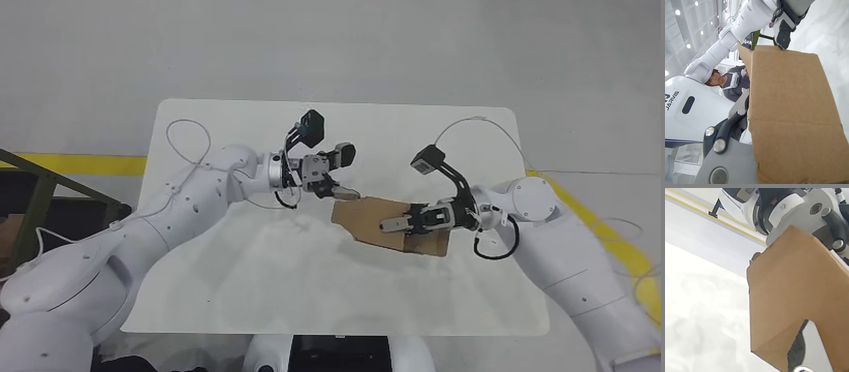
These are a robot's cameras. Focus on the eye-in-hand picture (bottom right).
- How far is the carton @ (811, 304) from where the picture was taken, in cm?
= 13.9
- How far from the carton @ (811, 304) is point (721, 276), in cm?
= 46.1
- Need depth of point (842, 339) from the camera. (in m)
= 0.124
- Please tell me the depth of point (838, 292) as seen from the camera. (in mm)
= 131
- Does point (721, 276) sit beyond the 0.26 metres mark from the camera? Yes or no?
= Yes.
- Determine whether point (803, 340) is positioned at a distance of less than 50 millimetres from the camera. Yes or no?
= No.
